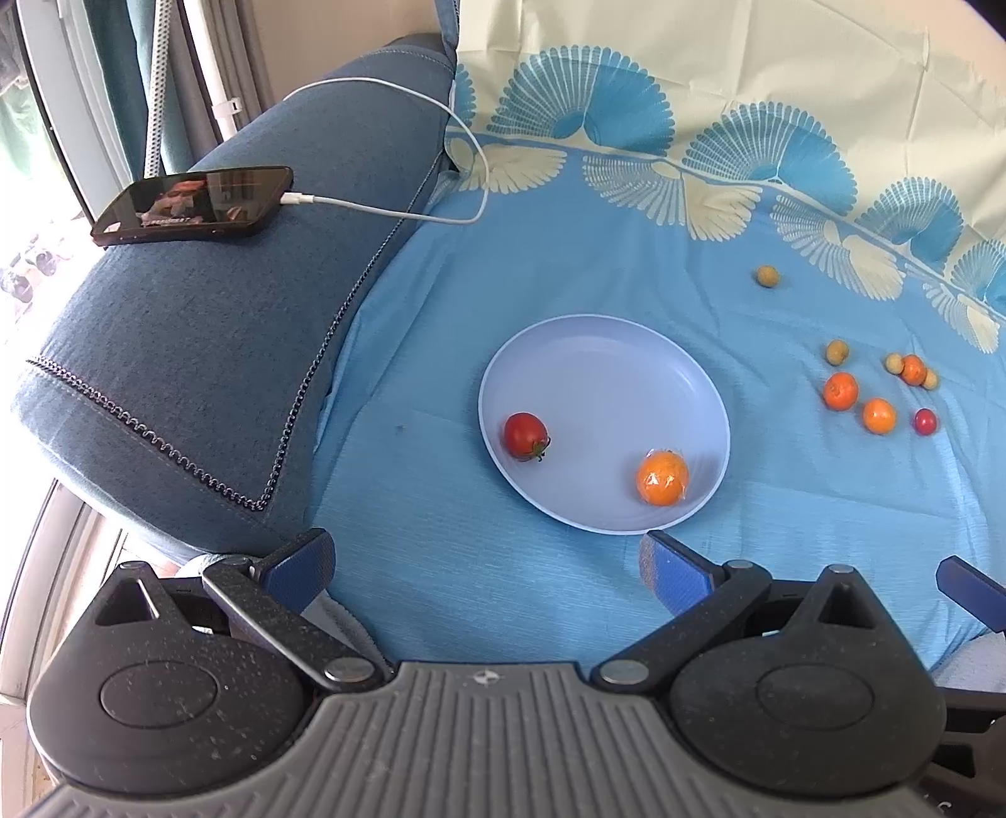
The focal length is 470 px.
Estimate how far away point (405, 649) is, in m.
0.271
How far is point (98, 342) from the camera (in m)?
0.196
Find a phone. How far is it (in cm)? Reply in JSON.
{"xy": [232, 202], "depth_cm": 25.4}
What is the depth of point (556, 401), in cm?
36.3
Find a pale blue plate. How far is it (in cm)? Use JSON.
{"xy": [613, 390], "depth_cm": 37.0}
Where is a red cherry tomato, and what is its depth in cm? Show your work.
Position in the image: (525, 435)
Edge pixels: (526, 413), (526, 460)
Span in the image = 460 − 413 = 47 px
Real span ≈ 3.3 cm
Distance from the camera = focal length × real span ÷ span in the image = 470 × 3.3 ÷ 47 = 33.0 cm
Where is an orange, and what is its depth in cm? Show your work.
Position in the image: (661, 478)
Edge pixels: (662, 450), (662, 505)
Span in the image = 505 − 450 = 55 px
Real span ≈ 3.8 cm
Distance from the camera = focal length × real span ÷ span in the image = 470 × 3.8 ÷ 55 = 32.5 cm
